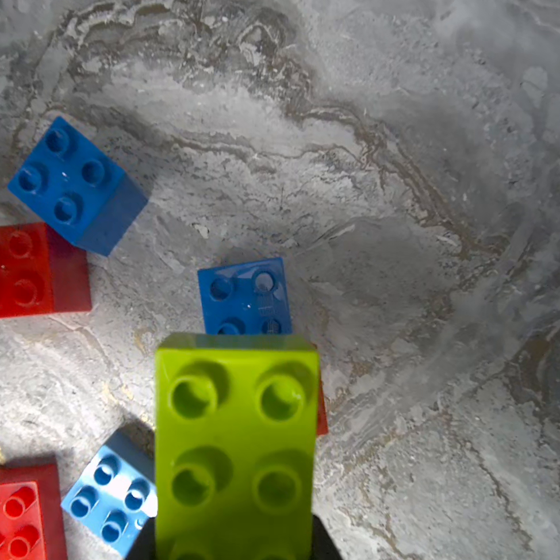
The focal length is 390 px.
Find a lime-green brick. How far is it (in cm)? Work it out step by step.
Position in the image: (237, 387)
Endpoints: (158, 500), (311, 503)
Size in pixels = sqrt((311 - 158)**2 + (503 - 500)**2) = 153 px
Real size ~ 3.0 cm
Distance from the camera = focal length * real size / size in pixels = 390 * 3.0 / 153 = 7.6 cm
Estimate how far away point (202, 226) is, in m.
0.179
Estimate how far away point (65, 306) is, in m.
0.153
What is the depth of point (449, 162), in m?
0.177
